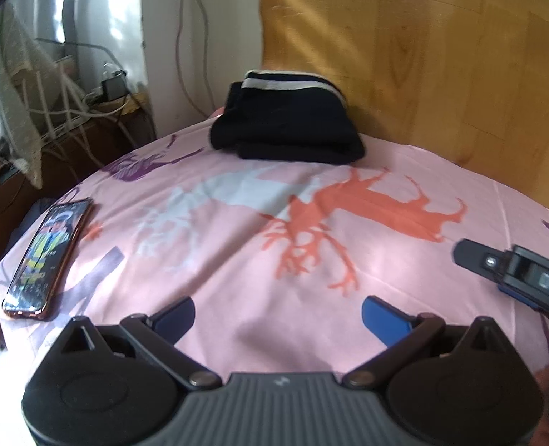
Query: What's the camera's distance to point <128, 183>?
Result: 292 mm
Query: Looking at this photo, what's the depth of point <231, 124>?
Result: 336 mm
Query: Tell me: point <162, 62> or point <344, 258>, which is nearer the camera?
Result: Point <344, 258>
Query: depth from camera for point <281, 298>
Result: 180 mm
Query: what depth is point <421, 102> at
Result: 381 mm
